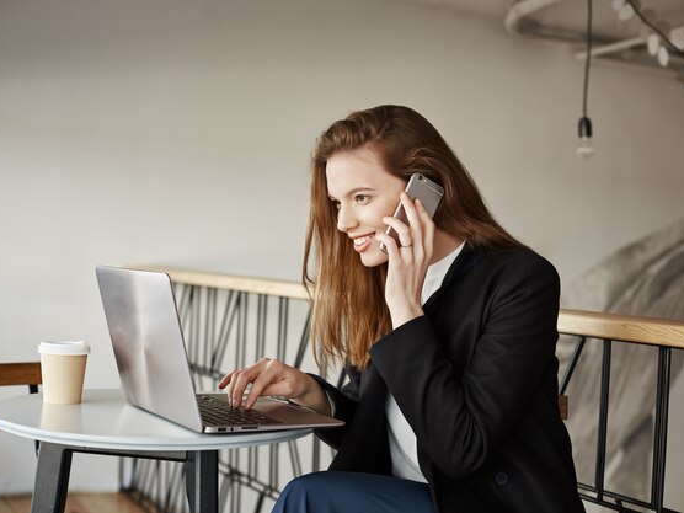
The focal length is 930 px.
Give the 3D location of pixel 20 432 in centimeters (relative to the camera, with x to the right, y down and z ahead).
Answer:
(-47, 26, 137)

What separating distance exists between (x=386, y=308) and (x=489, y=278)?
1.07ft

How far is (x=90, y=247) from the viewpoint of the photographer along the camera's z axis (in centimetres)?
400

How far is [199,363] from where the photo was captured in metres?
4.16

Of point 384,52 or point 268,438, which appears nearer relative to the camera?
point 268,438

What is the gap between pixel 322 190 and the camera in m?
1.67

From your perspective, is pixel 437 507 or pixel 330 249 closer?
pixel 437 507

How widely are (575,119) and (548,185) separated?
0.46 m

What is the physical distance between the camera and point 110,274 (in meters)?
1.56

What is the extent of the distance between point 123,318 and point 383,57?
136 inches

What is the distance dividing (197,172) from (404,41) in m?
1.38

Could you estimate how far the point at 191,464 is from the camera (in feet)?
4.94

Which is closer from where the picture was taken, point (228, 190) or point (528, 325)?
point (528, 325)

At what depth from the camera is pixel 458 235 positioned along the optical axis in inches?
59.7

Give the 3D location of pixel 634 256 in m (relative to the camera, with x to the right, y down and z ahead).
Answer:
(1.81, 0.00, 5.80)

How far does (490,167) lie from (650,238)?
1404 mm

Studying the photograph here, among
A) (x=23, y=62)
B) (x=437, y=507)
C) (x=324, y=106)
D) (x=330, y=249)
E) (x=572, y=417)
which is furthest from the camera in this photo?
(x=572, y=417)

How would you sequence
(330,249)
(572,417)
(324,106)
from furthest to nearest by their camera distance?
(572,417)
(324,106)
(330,249)

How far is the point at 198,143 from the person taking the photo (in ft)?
13.9

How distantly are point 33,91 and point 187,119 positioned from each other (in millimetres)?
672

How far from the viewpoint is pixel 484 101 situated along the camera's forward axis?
16.8ft

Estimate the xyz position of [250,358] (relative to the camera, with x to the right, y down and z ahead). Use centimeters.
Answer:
(-43, 48, 436)

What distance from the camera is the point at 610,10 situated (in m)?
5.36
